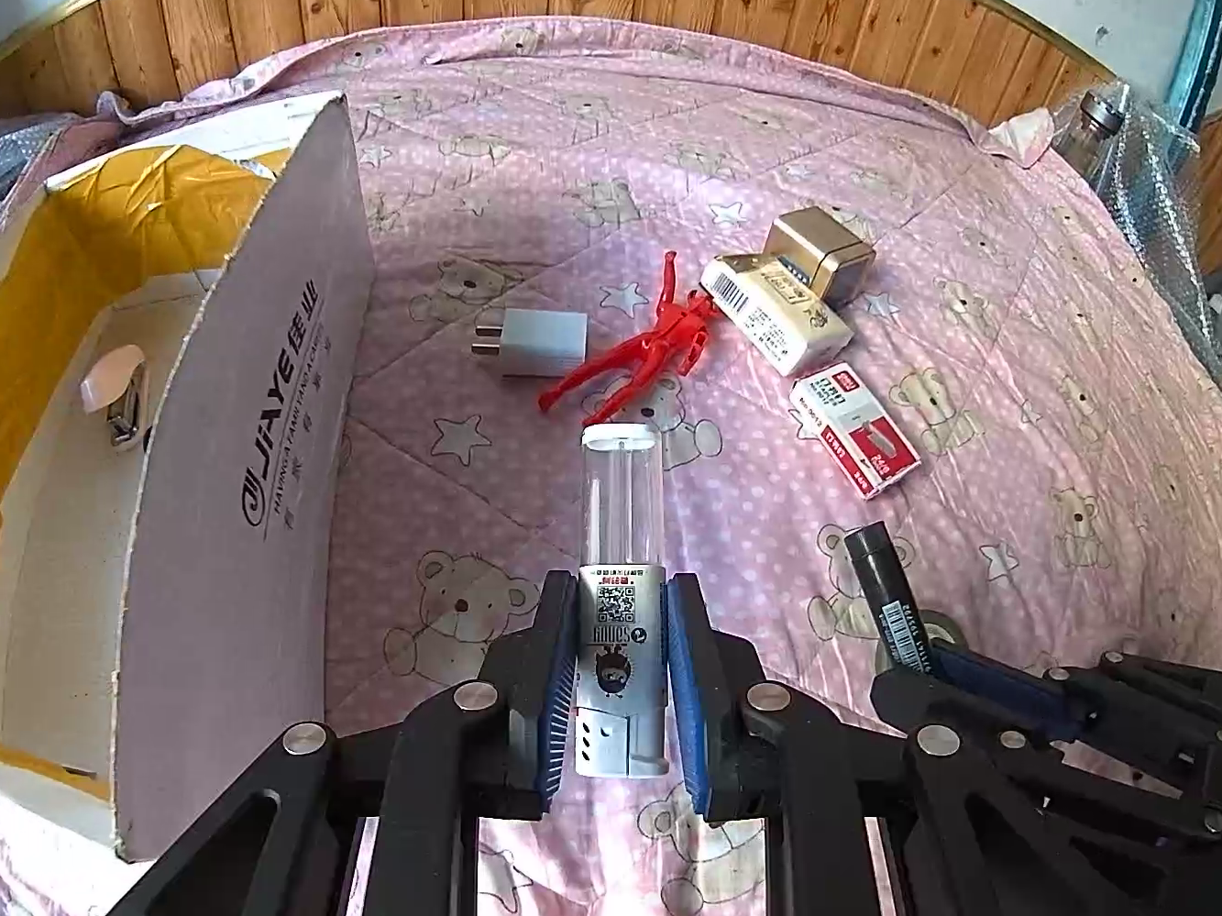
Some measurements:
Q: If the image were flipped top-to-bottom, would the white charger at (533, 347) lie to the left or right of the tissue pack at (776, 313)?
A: left
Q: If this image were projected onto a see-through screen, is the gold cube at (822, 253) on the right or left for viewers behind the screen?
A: left
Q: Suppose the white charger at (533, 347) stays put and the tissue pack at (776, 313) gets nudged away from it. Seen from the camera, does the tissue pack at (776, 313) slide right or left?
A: right
